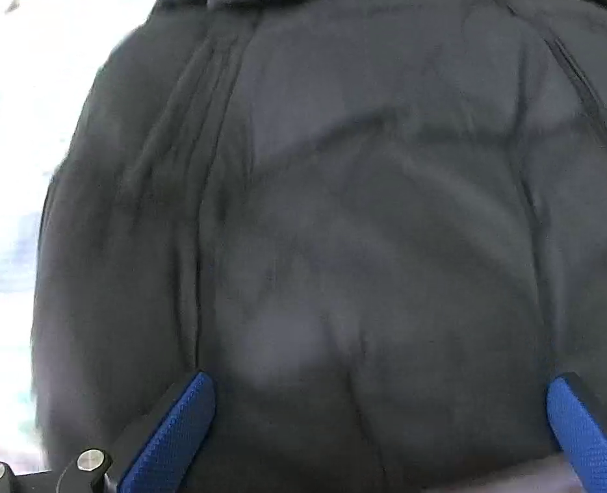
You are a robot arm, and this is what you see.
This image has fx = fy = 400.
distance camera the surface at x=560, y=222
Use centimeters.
About 11.8 cm.

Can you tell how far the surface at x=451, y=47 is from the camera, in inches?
Close to 6.6 in.

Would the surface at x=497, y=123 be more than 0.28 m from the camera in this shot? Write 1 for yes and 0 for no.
0

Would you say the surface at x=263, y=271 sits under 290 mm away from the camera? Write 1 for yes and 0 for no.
1

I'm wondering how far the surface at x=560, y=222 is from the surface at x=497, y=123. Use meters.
Roughly 0.050 m.

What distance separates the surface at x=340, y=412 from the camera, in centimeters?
The camera is 10.4 cm from the surface at x=340, y=412.

